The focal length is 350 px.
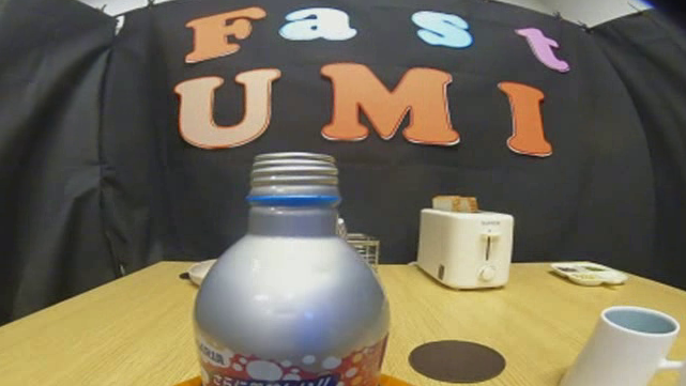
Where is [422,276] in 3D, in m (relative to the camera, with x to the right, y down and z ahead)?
(0.157, 0.177, 0.649)

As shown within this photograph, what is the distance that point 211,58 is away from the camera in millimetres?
912

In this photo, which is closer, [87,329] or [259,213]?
[259,213]

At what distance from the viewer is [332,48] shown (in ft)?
2.957

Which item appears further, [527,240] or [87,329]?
[527,240]

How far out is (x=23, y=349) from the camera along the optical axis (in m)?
0.223

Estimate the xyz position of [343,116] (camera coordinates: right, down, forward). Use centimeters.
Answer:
(0.6, -22.9, 88.9)

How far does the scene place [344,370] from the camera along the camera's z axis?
0.294 feet

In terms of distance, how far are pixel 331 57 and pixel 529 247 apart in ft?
2.563

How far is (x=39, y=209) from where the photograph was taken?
667mm

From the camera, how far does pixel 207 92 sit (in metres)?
0.908

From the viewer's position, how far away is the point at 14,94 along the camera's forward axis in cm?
58.3

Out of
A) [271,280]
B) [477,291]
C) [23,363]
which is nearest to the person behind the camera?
[271,280]

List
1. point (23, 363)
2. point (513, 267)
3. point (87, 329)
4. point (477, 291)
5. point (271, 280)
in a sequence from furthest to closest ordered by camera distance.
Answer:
point (513, 267) → point (477, 291) → point (87, 329) → point (23, 363) → point (271, 280)

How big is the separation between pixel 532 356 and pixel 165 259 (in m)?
0.952

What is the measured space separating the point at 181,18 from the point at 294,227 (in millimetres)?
1171

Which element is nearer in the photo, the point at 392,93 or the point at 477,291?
the point at 477,291

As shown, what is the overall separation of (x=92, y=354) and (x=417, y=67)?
97.8cm

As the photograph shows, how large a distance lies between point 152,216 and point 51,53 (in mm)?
683

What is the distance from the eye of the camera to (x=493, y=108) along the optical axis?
2.884ft

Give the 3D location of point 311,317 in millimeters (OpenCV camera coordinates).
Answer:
(-8, 38, 88)

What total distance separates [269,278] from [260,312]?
0.011 m

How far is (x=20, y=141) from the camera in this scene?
61.6cm
